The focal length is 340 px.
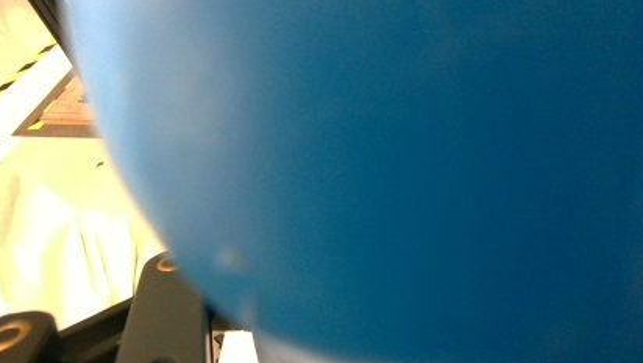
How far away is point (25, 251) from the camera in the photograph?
354 mm

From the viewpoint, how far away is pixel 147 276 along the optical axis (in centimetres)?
7.2

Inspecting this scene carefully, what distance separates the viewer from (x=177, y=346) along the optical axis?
0.06 metres

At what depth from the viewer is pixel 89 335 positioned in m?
0.07

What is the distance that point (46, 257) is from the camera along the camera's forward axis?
1.190ft

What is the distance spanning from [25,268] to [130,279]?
9.7cm

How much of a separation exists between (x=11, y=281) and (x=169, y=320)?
387mm

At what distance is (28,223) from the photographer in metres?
0.38

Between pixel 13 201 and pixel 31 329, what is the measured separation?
0.46m

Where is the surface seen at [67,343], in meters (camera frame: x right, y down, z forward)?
(-0.050, 0.032, 0.065)

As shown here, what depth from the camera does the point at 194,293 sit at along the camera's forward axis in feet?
0.23

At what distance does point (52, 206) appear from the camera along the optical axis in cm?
42.2

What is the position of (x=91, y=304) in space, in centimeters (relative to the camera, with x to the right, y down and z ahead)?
(-24.2, 13.0, 35.0)

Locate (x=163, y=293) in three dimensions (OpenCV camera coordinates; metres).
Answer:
(-0.032, 0.023, 0.068)

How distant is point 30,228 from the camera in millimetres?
379
